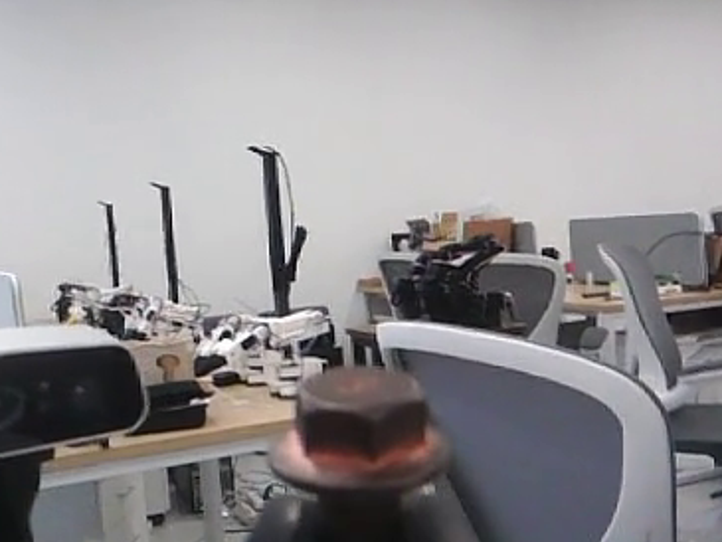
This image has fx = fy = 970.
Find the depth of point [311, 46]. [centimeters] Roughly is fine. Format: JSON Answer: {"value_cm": 514}
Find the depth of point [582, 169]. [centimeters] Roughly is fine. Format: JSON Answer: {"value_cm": 577}
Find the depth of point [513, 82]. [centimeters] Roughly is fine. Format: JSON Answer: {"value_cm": 560}
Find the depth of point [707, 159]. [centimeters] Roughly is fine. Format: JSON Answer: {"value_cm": 608}
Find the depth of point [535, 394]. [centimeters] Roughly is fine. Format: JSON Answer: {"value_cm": 106}
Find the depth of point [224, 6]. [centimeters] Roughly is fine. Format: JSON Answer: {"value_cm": 492}
